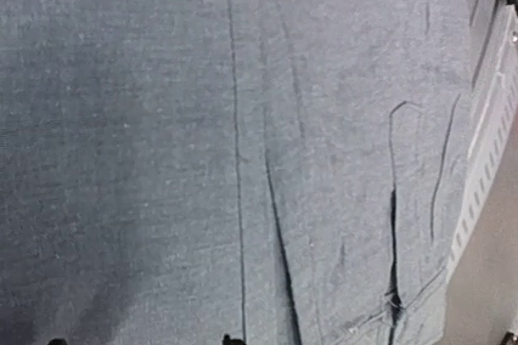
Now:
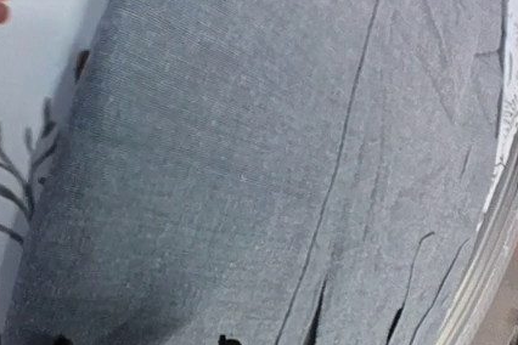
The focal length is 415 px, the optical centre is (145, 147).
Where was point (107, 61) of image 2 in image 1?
moved
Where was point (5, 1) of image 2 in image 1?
out of view
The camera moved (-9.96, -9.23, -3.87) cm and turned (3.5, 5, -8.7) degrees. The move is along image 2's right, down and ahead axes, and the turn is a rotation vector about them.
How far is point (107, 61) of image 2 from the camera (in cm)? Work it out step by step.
Same point in image 1: it moved, so can't triangulate
Estimated depth ≈ 8.9 cm
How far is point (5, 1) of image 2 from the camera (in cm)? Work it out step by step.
Same point in image 1: out of view, so can't triangulate
Estimated depth ≈ 7.7 cm
